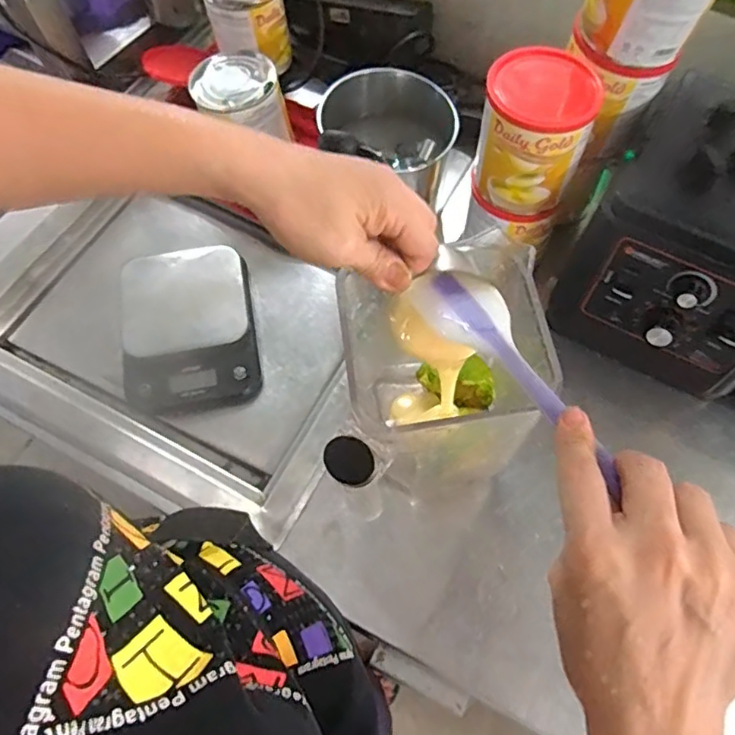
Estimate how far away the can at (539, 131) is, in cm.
54.8
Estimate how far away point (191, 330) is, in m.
0.64
